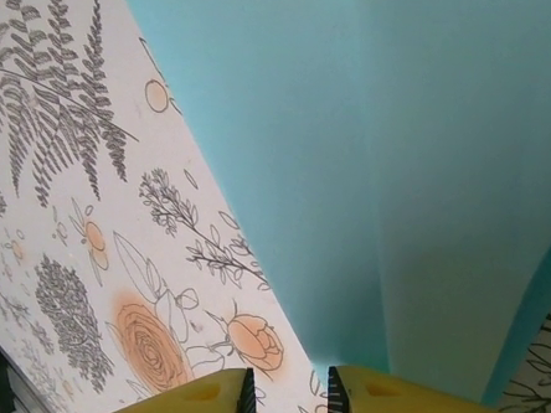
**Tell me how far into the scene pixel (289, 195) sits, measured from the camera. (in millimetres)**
Somewhere near 99 mm.

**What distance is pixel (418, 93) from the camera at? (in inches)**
I'd say 2.9 in.

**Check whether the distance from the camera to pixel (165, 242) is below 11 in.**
yes

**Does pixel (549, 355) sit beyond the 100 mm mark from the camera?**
no

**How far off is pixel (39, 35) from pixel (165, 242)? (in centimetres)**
7.5 cm or so.

